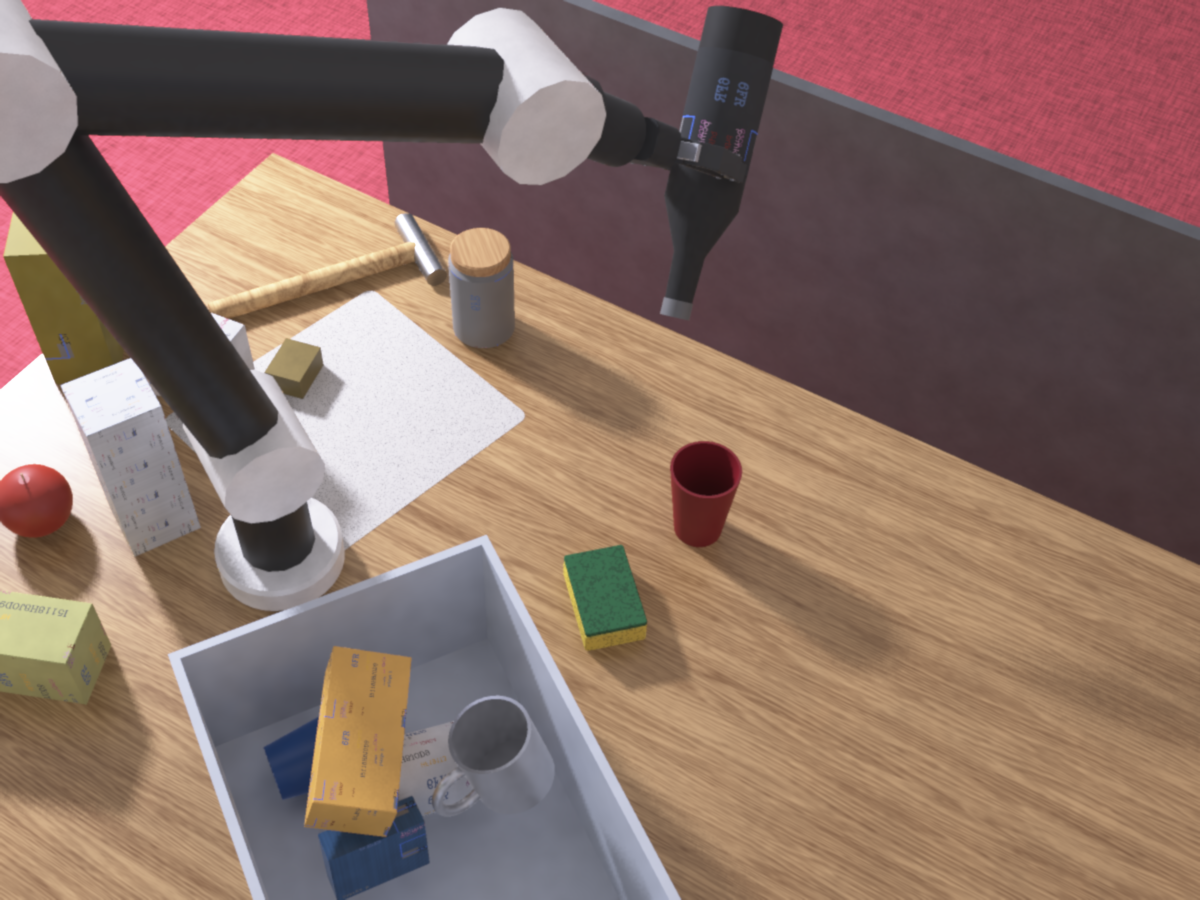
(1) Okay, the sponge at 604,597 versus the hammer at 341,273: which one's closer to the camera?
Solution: The sponge
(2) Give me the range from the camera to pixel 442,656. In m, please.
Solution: 1.44 metres
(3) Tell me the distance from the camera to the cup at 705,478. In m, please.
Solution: 1.53 metres
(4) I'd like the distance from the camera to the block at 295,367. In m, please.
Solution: 1.63 metres
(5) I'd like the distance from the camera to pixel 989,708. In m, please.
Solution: 1.42 metres
